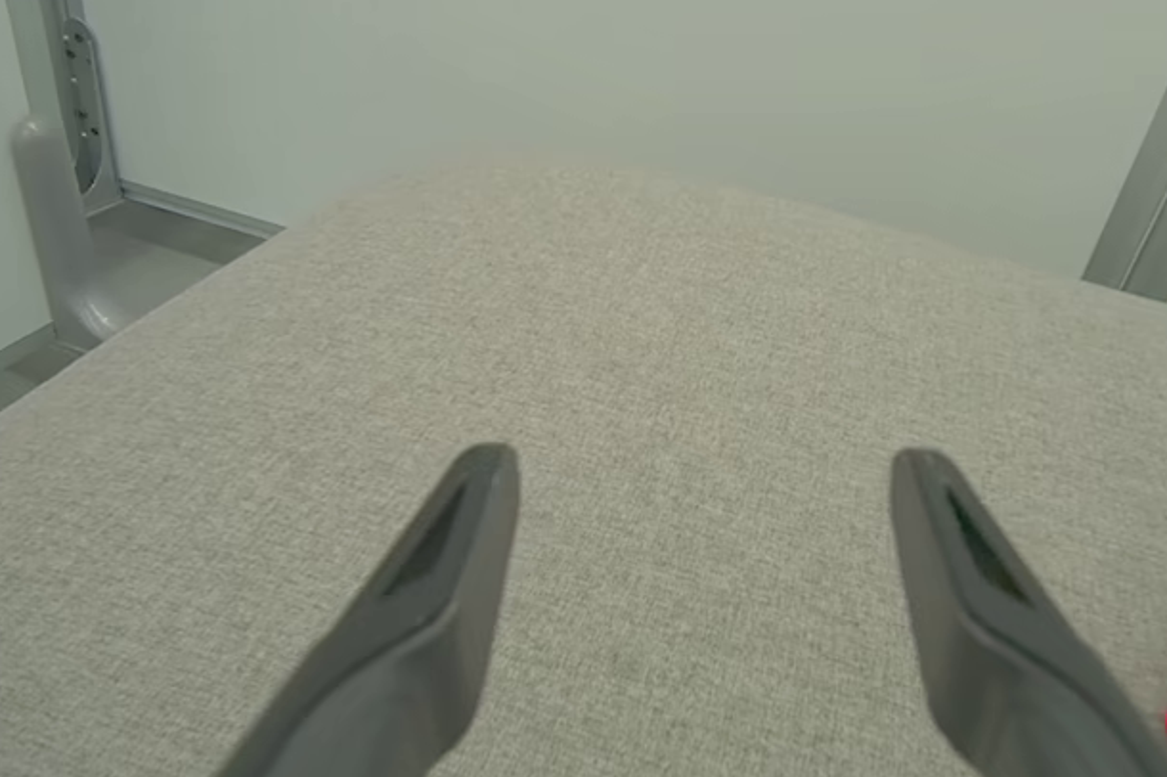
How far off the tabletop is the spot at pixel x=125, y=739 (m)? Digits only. 0.000
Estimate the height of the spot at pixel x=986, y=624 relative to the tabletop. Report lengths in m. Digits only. 0.130
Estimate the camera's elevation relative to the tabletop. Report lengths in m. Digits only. 0.192
